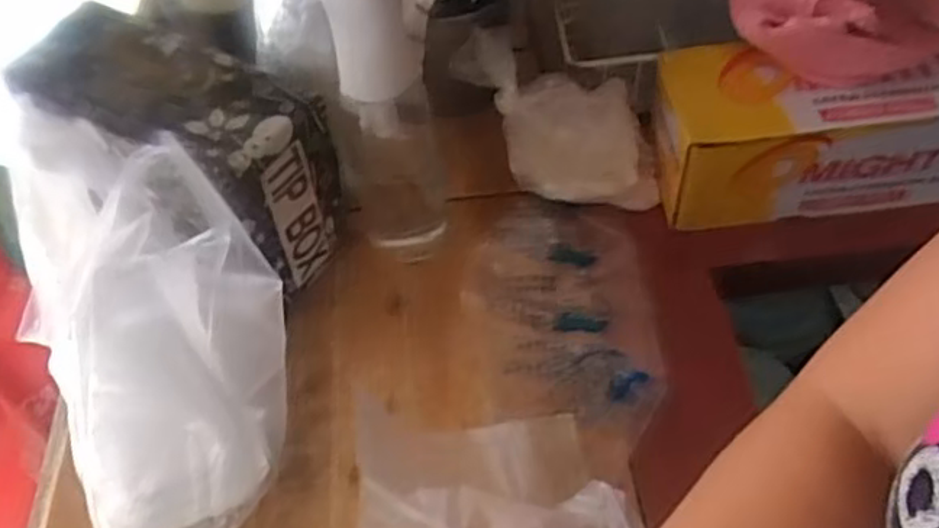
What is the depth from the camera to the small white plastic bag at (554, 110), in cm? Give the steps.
Opposite edges: (452, 72), (653, 160)
Real span across the line of sight ≈ 18.2 cm
Apparent span = √((653 − 452)² + (160 − 72)²) = 219 px
Focal length ≈ 820 px
Distance from the camera = focal length × real span ÷ apparent span = 820 × 18.2 ÷ 219 = 68.1 cm
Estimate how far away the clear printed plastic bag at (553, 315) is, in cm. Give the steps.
Opposite edges: (533, 197), (596, 461)
Real span across the line of sight ≈ 20.9 cm
Apparent span = √((596 − 533)² + (461 − 197)²) = 271 px
Distance from the camera = focal length × real span ÷ apparent span = 820 × 20.9 ÷ 271 = 63.2 cm
